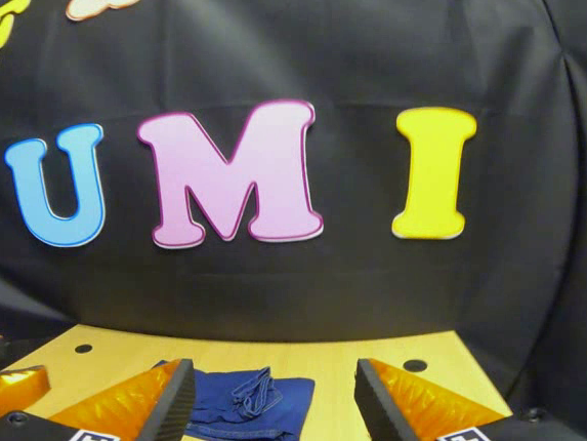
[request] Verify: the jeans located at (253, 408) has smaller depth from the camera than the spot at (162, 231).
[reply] yes
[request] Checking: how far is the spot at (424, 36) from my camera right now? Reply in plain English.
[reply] It's 62.2 cm away.
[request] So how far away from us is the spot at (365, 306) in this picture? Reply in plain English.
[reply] Close to 76.7 cm.
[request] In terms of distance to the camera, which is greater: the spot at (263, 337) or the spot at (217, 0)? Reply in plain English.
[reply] Looks like the spot at (263, 337).
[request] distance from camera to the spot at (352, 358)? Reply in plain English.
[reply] About 71.9 cm.
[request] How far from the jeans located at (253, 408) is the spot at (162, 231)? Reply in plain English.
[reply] It comes to 47.5 cm.
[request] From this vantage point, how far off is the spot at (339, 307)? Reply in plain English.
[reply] Roughly 76.7 cm.
